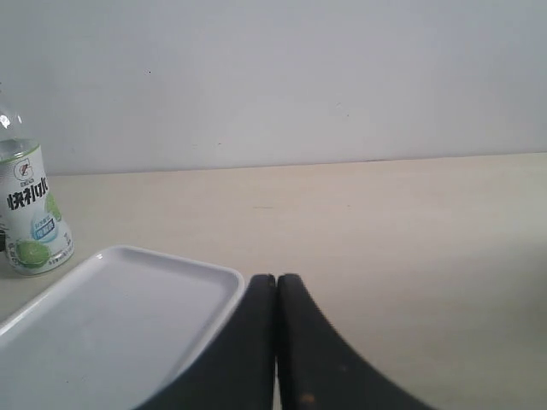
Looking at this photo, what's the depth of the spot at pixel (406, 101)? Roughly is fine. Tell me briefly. Roughly 680 mm from the viewpoint.
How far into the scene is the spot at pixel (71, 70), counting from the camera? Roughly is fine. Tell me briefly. Approximately 641 mm.
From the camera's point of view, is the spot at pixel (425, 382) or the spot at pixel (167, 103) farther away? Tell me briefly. The spot at pixel (167, 103) is further away.
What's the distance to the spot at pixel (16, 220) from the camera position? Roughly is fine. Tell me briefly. Depth: 424 mm.
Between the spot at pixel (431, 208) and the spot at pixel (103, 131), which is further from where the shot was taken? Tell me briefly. Farther: the spot at pixel (103, 131)
